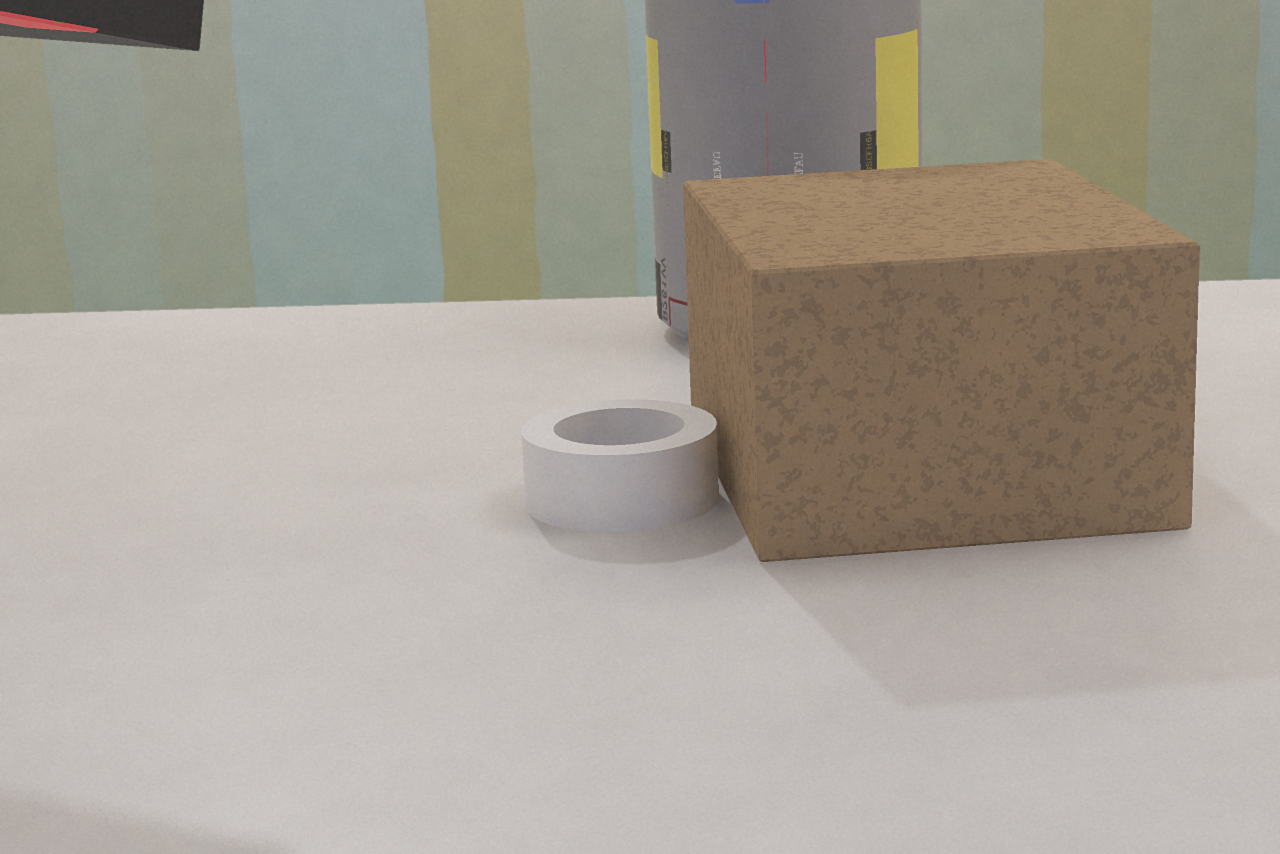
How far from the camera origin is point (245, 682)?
1.497ft

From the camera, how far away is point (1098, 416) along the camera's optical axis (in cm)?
51.0

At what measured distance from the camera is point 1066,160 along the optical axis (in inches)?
143.33

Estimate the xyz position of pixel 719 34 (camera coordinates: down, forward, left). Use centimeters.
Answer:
(-11.4, 65.9, -2.3)

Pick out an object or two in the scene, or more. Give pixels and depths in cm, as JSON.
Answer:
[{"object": "box", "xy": [941, 357], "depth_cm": 50.2}]

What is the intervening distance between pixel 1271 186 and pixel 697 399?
125.26 inches

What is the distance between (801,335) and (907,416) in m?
0.03

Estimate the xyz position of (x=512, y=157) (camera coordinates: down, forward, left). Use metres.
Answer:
(-0.447, 3.775, 0.212)

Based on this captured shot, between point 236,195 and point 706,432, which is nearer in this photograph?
point 706,432

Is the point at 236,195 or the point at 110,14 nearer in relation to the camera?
the point at 110,14

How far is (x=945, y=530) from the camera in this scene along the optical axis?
20.23 inches

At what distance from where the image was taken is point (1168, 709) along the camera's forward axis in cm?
42.5

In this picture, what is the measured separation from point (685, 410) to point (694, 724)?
0.488 ft

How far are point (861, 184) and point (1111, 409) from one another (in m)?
0.11

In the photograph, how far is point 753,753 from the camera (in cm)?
41.4

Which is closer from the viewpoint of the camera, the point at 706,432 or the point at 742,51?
the point at 706,432

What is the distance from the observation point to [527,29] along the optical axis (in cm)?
371.0

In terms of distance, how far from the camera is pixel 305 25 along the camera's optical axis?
3.76m
